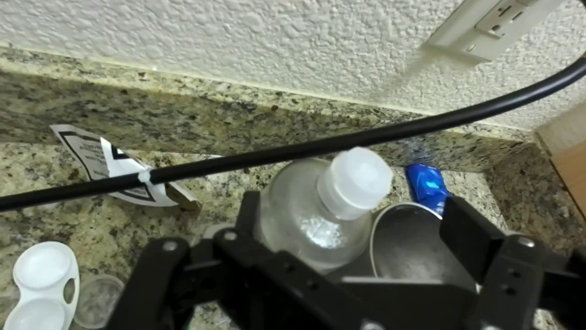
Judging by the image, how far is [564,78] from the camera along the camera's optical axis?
0.16 m

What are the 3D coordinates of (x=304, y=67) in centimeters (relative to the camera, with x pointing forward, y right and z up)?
(25.3, 0.9, 7.5)

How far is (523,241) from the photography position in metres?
0.12

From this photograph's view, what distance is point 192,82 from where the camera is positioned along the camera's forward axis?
236 millimetres

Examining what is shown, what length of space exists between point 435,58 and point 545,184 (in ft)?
0.79

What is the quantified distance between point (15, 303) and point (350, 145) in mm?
215

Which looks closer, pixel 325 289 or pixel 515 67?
pixel 325 289

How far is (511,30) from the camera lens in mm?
254

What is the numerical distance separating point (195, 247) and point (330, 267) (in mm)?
75

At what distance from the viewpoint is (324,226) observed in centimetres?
15.6

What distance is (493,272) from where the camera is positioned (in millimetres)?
92

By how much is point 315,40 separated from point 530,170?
0.34 metres

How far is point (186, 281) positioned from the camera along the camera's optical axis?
106mm

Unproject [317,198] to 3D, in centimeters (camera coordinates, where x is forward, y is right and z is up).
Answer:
(15.6, 1.2, -1.5)

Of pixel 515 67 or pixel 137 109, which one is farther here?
pixel 515 67

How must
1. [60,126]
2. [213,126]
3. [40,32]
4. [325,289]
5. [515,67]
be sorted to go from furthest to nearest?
[515,67] → [213,126] → [60,126] → [40,32] → [325,289]

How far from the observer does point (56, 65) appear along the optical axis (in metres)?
0.20

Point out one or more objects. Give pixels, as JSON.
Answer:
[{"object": "black cable", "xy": [293, 150]}, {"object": "steel cup", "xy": [407, 245]}]
